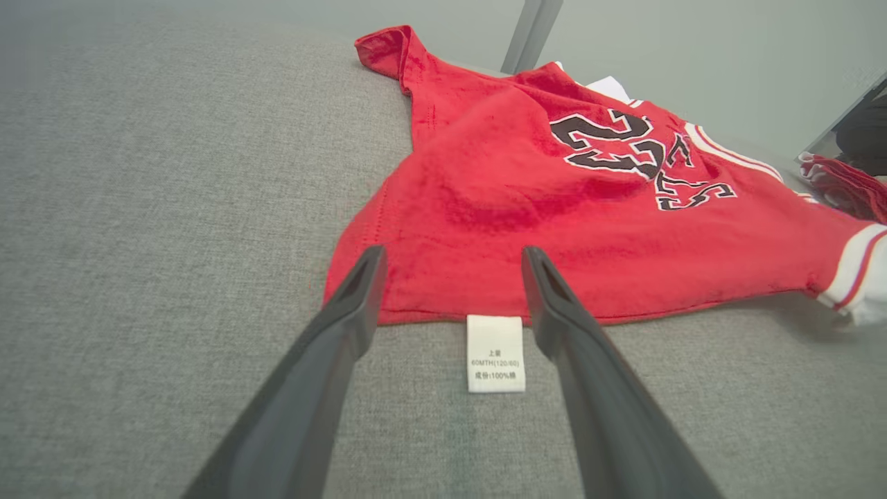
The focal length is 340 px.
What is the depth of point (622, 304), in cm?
17.6
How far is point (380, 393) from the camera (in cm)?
12.7
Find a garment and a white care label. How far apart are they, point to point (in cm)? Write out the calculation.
Garment: at (555, 194), depth ≈ 20.4 cm
White care label: at (494, 353), depth ≈ 14.6 cm
Gap across the image ≈ 8.9 cm
Depth gap = 20.4 - 14.6 = 5.8 cm
Distance = √(gap across the image² + depth gap²) = √(8.9² + 5.8²) = 10.6 cm
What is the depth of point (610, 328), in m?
0.172
